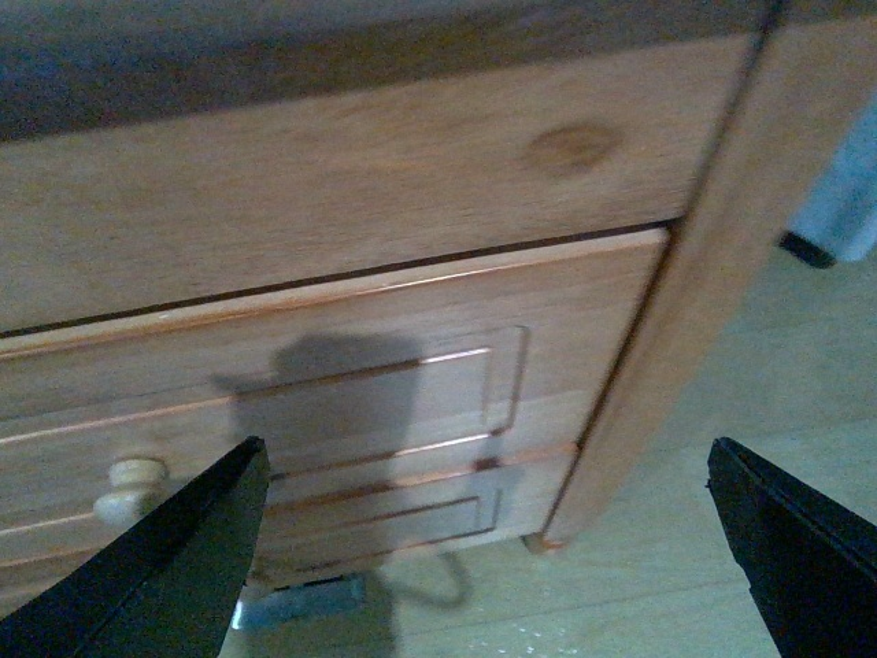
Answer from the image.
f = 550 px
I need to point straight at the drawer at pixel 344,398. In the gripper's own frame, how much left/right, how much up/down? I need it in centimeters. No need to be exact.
left 4 centimeters, down 5 centimeters
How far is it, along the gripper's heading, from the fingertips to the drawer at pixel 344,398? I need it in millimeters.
84 millimeters
